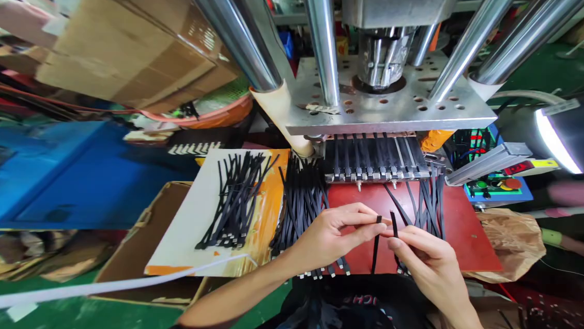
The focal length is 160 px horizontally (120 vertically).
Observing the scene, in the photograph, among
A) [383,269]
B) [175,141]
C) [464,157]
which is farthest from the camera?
[175,141]

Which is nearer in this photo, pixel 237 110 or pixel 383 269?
pixel 383 269

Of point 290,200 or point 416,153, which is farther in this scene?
point 290,200

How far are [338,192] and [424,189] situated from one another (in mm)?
214

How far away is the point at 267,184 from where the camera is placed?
45.4 cm

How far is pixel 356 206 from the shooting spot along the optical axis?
0.20 meters

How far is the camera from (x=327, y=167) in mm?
328

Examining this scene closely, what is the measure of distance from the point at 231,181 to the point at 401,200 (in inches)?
17.08

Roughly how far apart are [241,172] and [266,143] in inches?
21.39

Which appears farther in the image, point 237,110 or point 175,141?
point 175,141

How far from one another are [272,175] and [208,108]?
1.356 feet

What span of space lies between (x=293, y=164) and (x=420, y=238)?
0.36 m

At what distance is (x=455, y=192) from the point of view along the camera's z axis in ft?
0.94

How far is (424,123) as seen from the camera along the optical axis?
0.17 metres

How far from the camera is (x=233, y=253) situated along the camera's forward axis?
376mm

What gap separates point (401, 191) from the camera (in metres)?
0.33

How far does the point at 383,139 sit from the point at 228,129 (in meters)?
0.58

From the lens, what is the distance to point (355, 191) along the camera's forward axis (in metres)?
0.37

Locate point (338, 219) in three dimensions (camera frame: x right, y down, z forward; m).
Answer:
(0.052, 0.084, 0.176)

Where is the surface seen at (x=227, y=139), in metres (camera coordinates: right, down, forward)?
(-0.206, -0.109, 0.657)

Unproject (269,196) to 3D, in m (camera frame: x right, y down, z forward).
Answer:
(-0.050, 0.105, 0.430)

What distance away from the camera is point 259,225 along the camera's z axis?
1.289ft

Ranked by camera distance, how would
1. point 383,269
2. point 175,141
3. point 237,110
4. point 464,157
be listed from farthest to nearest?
point 175,141
point 237,110
point 464,157
point 383,269
